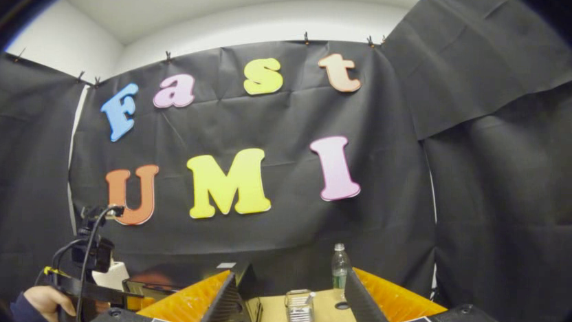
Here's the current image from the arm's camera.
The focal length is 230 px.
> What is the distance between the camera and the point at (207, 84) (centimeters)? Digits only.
106.5
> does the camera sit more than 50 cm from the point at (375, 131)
yes
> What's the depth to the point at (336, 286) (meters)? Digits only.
0.605
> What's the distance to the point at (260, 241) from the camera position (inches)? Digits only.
33.4
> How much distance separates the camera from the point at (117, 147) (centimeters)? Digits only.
92.4
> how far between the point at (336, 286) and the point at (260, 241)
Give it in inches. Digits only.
15.0
